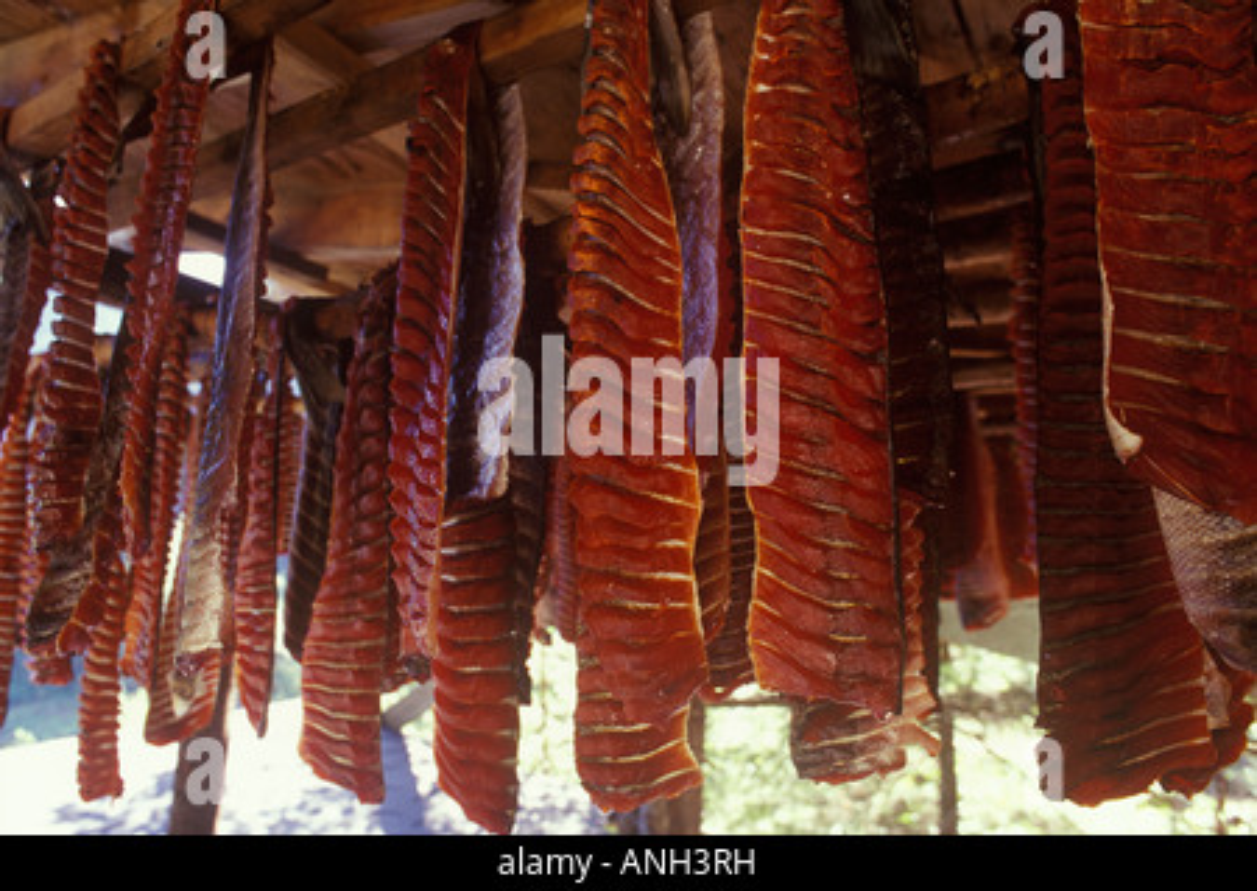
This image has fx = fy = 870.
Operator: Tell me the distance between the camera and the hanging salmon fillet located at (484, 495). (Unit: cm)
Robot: 57.7 cm
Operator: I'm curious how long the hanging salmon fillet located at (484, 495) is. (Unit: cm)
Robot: 52.0 cm
